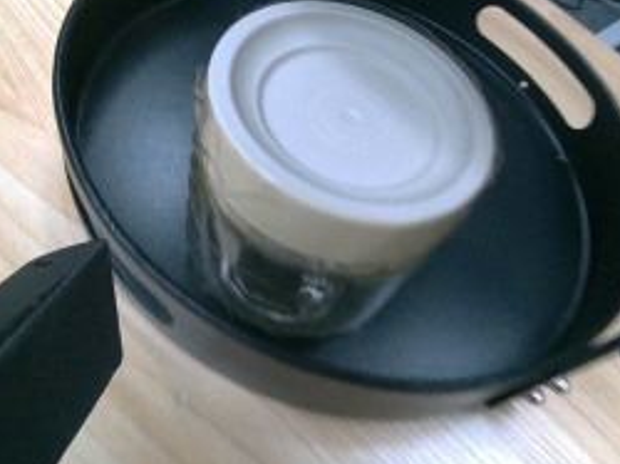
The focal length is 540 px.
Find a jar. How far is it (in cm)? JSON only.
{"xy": [343, 152], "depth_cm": 13.9}
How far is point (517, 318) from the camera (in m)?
0.230
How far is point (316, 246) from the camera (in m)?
0.134
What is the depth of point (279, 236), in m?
0.136
